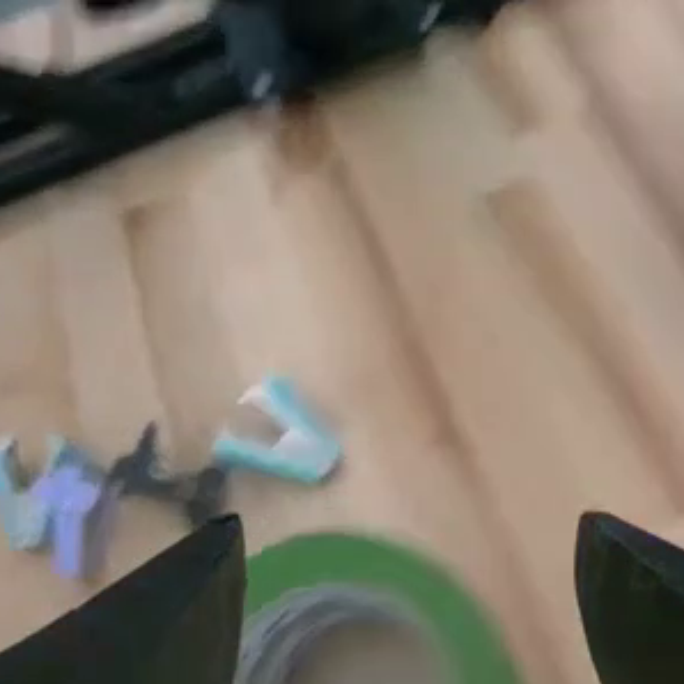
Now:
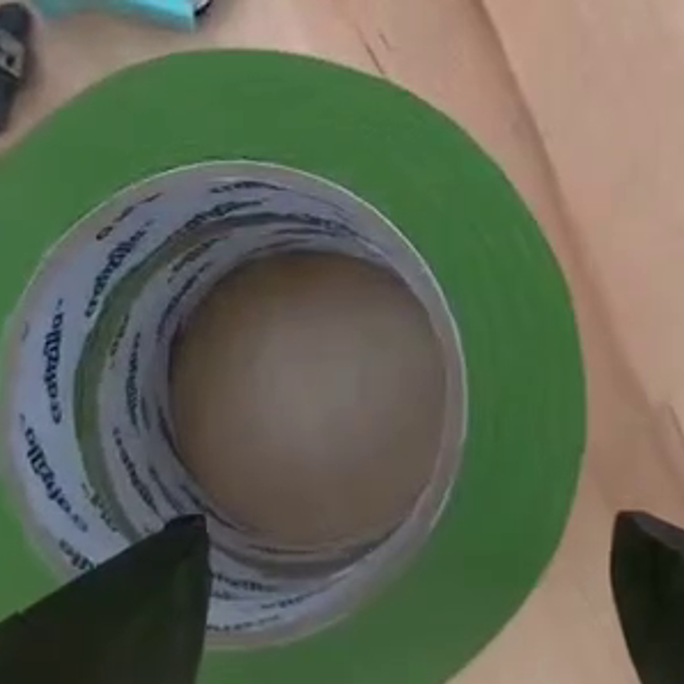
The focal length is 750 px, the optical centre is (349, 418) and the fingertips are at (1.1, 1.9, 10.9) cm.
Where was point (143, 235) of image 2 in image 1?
[289, 616]
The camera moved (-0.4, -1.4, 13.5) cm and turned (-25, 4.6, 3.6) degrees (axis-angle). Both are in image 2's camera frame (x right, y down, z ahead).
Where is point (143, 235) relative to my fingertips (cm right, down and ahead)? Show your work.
Match in image 1: (289, 616)
Lens distortion: small
With the camera's turn undone = (289, 616) rotated by (25, -4.6, -3.6) degrees = (231, 289)
Disparity in x = 231 - 143 = 88 px
Pixels from centre = 231 - 349 = -118 px
Depth = (focal length * move right - pixels from centre * move ahead) / disparity = (750 * (-0.4) - (-118) * 13.5) / 88 = (-300 - (-1593)) / 88 = 1293 / 88 = 14.7 cm
Right of the camera = (x - centre x) * depth / focal length = (143 - 349) * 14.7 / 750 = -4.0 cm
Down from the camera = (y - centre y) * depth / focal length = (235 - 418) * 14.7 / 750 = -3.6 cm
Offset = (right, down, depth) - fingertips = (-4.0, -3.6, 14.7) - (1.1, 1.9, 10.9) = (-5.1, -5.5, 3.8) cm
Between the fingers? no
